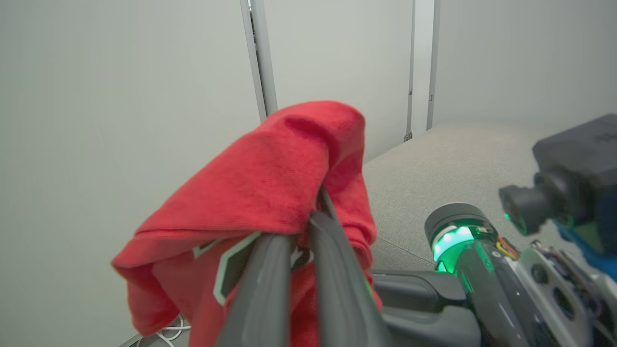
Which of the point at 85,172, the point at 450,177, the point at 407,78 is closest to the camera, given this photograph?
the point at 85,172

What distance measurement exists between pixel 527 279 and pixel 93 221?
705 mm

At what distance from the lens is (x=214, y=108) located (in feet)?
2.139

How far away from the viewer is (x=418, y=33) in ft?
4.124

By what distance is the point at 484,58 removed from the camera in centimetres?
107.3

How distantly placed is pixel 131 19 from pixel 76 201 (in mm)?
403

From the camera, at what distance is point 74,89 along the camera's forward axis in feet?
1.453

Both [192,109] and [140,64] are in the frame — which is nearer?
[140,64]

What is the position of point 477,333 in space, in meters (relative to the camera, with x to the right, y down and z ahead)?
(0.071, 0.070, 0.096)

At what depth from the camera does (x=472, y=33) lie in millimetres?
1073

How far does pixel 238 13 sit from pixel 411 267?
0.749 m

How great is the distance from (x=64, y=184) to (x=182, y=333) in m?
0.517

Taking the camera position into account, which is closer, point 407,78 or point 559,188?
point 559,188

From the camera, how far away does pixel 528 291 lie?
10.1 centimetres

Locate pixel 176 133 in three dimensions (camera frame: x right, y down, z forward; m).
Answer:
(-0.336, -0.083, 0.596)

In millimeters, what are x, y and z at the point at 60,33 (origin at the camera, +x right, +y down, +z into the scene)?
(-464, -250, 411)

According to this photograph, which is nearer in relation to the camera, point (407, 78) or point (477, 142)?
point (477, 142)

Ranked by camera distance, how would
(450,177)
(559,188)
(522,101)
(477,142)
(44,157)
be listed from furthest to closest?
1. (522,101)
2. (477,142)
3. (450,177)
4. (44,157)
5. (559,188)

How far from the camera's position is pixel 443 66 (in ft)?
4.008

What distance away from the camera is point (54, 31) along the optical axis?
0.404 m

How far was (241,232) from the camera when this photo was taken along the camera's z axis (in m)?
0.079

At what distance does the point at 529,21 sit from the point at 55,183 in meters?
1.607

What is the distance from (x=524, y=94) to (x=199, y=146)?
133.0cm
